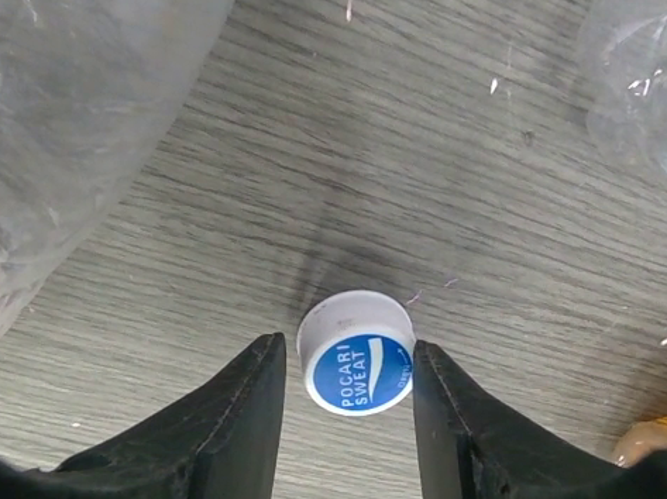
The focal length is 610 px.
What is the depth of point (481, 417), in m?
0.095
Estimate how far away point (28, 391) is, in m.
0.162
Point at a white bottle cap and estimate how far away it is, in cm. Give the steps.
Pixel: (356, 340)
Edges: (355, 291), (355, 415)
Apparent size = 415 - 291 = 124 px
Actual size ~ 3.0 cm
Distance = focal length * actual size / apparent size = 610 * 3.0 / 124 = 14.8 cm
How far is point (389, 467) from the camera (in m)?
0.192
